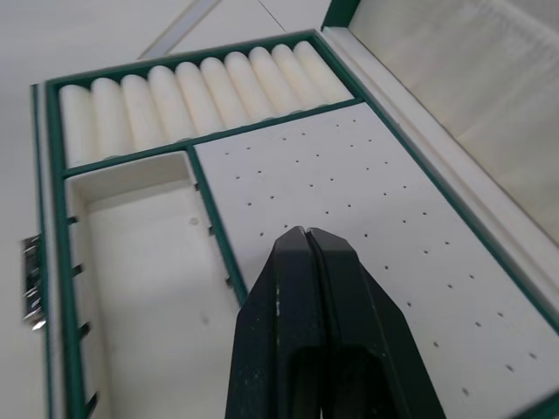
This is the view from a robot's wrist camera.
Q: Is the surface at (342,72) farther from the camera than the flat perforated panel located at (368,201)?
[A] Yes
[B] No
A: A
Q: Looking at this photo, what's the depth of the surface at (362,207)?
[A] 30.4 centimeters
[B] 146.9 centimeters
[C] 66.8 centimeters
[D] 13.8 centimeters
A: D
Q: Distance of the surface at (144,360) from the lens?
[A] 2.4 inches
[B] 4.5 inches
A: B
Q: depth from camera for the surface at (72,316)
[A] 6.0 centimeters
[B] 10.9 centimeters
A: B
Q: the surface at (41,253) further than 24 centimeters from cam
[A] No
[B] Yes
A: A
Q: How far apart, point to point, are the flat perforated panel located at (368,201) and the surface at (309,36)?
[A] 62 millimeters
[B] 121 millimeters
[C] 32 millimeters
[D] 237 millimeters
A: B
